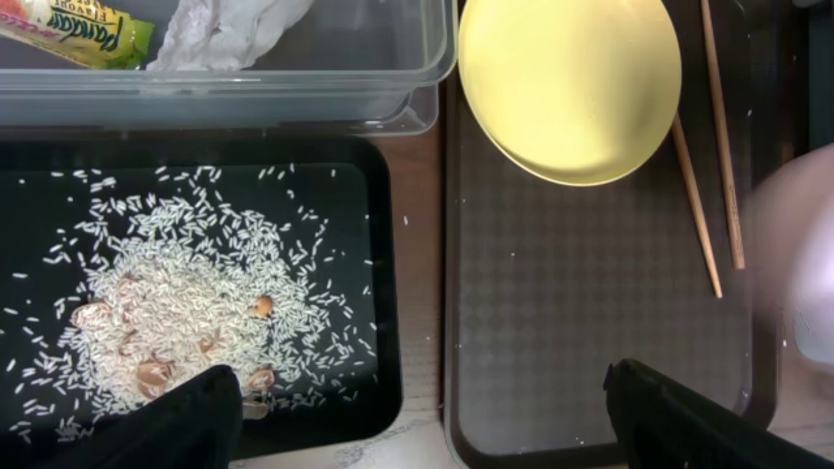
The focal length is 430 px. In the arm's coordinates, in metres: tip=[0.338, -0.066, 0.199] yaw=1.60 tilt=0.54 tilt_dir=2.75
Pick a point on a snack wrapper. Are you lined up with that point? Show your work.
Snack wrapper: pixel (80, 30)
Where the gripper would land: (349, 293)
Error right in the picture ~ -0.158 m
Error up in the picture ~ 0.157 m
Picture right, in the arm's axes = (cos(yaw), sin(yaw)) = (cos(1.60), sin(1.60)) = (-0.029, 1.000)
Picture up, in the arm's axes = (-sin(yaw), cos(yaw)) = (-1.000, -0.029)
Move = error right * picture right + error up * picture up = -0.158 * (-0.029, 1.000) + 0.157 * (-1.000, -0.029) = (-0.152, -0.163) m
Goal = tip + move = (0.338, -0.066) + (-0.152, -0.163) = (0.186, -0.229) m
Distance to move = sqrt((-0.152)**2 + (-0.163)**2) = 0.223 m
Lined up (within 0.02 m)? 0.223 >= 0.02, so no
